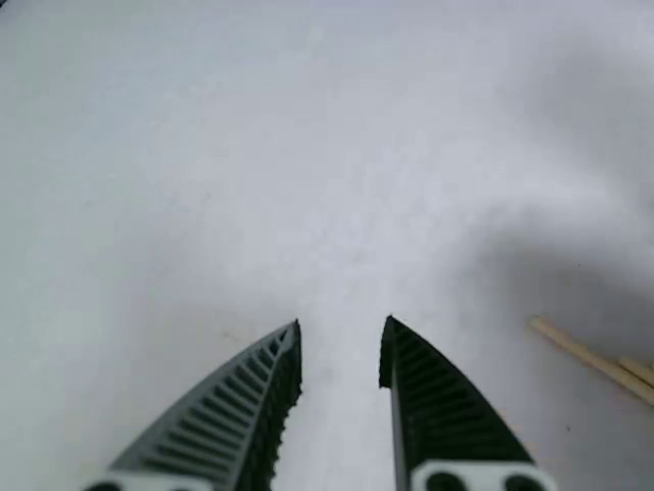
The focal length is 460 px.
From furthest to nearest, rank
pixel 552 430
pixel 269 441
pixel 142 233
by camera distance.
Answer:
pixel 142 233
pixel 552 430
pixel 269 441

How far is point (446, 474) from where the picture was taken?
7.6cm

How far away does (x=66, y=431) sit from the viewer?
0.19 m

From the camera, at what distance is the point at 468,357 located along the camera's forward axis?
0.18 metres

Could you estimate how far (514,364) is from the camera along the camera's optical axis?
182 mm

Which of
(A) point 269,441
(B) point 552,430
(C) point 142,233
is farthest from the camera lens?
(C) point 142,233

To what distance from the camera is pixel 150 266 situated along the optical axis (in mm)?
216

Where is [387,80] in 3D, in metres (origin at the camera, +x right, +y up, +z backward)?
(0.038, 0.087, -0.253)

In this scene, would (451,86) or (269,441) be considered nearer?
(269,441)

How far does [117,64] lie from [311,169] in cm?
14.2

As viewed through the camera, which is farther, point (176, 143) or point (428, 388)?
point (176, 143)

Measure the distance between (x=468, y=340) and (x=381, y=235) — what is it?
0.190 feet

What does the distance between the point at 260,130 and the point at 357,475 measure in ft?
0.55

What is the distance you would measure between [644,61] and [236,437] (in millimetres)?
275

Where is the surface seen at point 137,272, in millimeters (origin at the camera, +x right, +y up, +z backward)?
(-83, -15, -215)

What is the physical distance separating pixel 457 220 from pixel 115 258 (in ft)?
0.52

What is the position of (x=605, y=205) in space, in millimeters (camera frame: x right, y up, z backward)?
(129, 16, -208)

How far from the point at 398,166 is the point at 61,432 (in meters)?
0.19

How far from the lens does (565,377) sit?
17.8cm

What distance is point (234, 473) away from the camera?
78 millimetres

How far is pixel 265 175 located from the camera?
23.2 centimetres

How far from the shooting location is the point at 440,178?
0.22 metres

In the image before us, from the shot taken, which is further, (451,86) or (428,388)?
(451,86)
